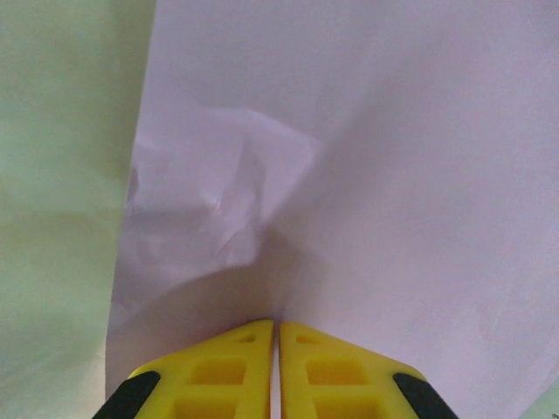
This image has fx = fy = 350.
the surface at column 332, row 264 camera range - 0.094m
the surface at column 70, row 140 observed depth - 0.049m
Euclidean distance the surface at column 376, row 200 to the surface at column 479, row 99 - 0.038m
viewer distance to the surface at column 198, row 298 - 0.077m
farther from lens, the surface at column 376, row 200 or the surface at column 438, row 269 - the surface at column 438, row 269
